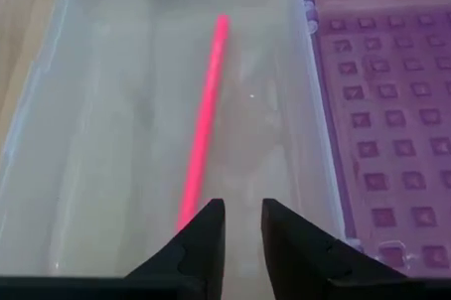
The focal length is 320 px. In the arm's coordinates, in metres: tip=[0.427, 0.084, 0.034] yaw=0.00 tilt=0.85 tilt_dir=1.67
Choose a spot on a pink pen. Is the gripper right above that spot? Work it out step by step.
Pink pen: pixel (202, 124)
Going straight down, the gripper lands at: (244, 238)
Offset right in the image ≈ -0.020 m
Offset up in the image ≈ 0.061 m
Image right, in the arm's axes = (cos(yaw), sin(yaw)) = (cos(0.00), sin(0.00)) = (1.000, 0.000)
Image up, in the arm's axes = (-sin(yaw), cos(yaw)) = (0.000, 1.000)
Move = offset right × image right + offset up × image up = -0.020 × (1.000, 0.000) + 0.061 × (0.000, 1.000) = (-0.020, 0.061) m
Goal = tip + move = (0.427, 0.084) + (-0.020, 0.061) = (0.407, 0.145) m
Length of the move = √((-0.020)² + 0.061²) = 0.064 m
Lined up (within 0.02 m)? 0.064 ≥ 0.02, so no
